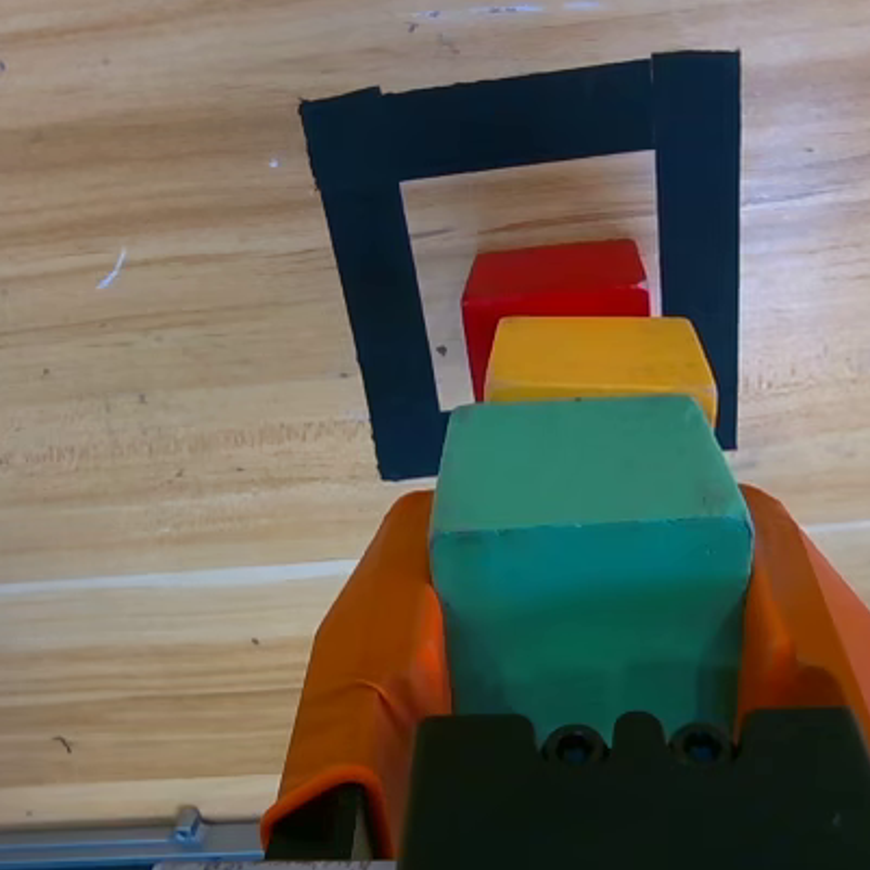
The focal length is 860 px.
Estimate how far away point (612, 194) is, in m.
0.207
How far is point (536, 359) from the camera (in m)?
0.153
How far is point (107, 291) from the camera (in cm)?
22.4
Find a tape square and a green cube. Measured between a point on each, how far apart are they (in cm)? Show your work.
Tape square: pixel (515, 107), depth ≈ 19.9 cm
Green cube: pixel (589, 541), depth ≈ 10.9 cm
Gap across the image ≈ 9.4 cm
Depth gap = 19.9 − 10.9 = 9.0 cm
Distance = √(gap across the image² + depth gap²) = √(9.4² + 9.0²) = 13.0 cm
